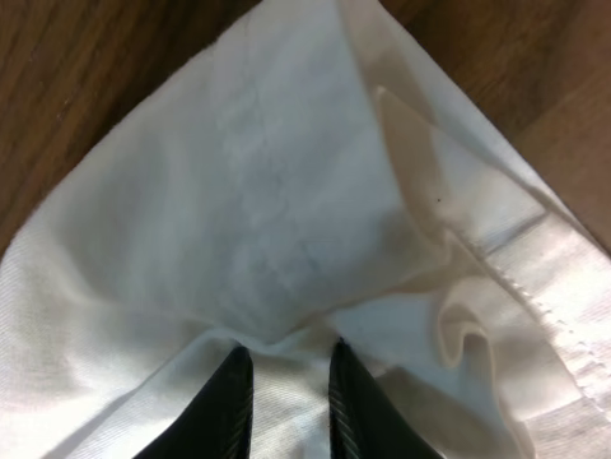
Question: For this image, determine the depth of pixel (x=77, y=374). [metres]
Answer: 0.100m

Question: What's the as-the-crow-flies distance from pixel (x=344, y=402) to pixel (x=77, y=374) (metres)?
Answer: 0.070m

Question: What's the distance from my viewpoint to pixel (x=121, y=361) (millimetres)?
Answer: 98mm

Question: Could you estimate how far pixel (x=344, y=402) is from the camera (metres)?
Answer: 0.072m

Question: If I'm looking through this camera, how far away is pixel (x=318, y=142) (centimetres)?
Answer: 7.5cm

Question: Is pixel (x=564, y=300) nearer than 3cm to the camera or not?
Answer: no

